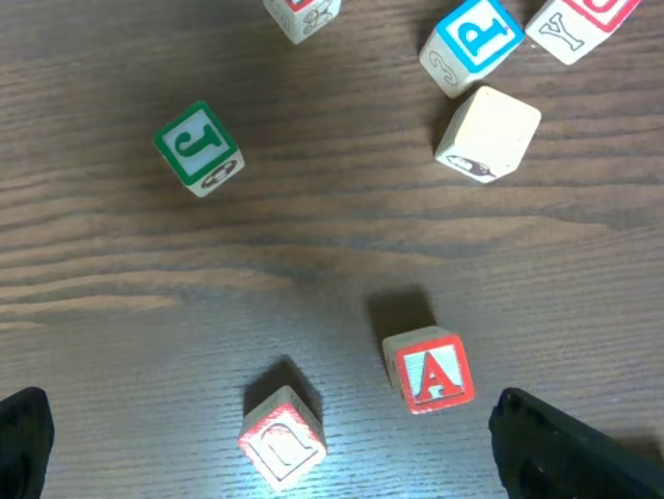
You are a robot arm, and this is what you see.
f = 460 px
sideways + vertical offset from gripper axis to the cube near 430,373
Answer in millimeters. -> Right 72 millimeters, then down 62 millimeters.
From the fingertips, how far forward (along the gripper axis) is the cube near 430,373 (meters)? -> Approximately 0.085 meters.
